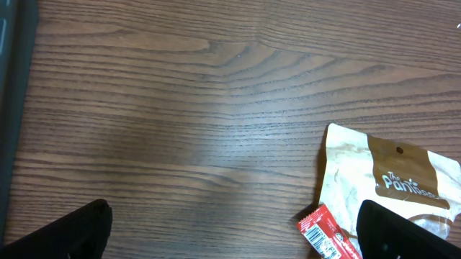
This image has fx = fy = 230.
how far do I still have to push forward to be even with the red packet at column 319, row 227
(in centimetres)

roughly 8.1 cm

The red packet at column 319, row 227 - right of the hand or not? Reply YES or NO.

YES

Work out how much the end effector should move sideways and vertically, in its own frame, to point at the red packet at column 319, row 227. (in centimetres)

8.1 cm right, then 10.1 cm down

